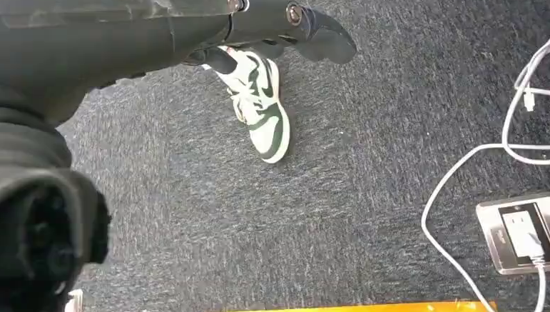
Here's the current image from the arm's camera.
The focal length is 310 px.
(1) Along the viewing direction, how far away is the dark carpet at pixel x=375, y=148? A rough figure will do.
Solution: 546 millimetres
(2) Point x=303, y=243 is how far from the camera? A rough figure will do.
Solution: 580 millimetres
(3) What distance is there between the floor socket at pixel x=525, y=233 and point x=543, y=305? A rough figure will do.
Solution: 91 millimetres
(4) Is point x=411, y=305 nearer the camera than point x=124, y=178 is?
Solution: yes
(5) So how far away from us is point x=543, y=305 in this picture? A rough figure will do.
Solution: 384 millimetres
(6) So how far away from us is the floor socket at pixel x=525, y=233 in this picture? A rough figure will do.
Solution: 417 millimetres
